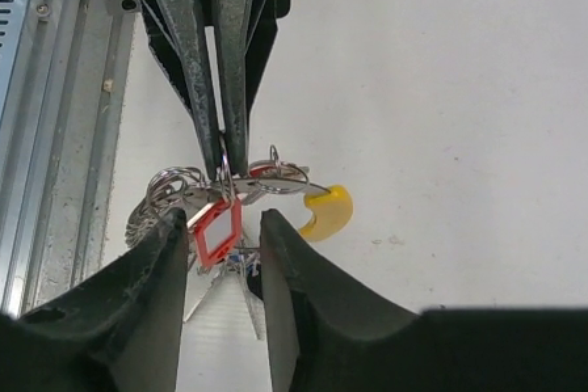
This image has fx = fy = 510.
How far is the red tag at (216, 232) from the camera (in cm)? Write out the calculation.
Actual size ≈ 2.2 cm
Edge pixels: (198, 251), (241, 208)
Size in the image = sqrt((241 - 198)^2 + (251 - 208)^2) = 61 px
Depth = focal length * actual size / size in the image = 510 * 2.2 / 61 = 18.4 cm
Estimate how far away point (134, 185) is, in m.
0.366
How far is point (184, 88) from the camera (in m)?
0.167
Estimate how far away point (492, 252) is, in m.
0.357
